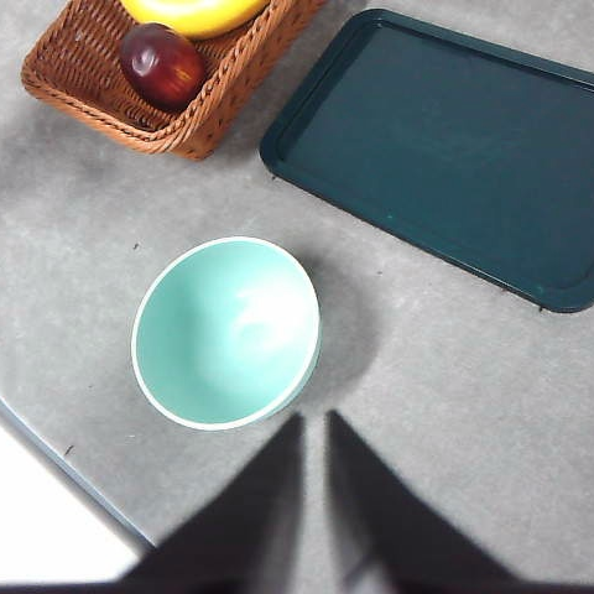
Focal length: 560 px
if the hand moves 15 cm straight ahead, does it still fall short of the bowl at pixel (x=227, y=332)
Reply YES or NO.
YES.
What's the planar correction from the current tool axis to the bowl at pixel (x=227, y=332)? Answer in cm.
6.0 left; 9.2 down
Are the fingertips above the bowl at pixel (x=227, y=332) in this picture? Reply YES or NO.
NO.
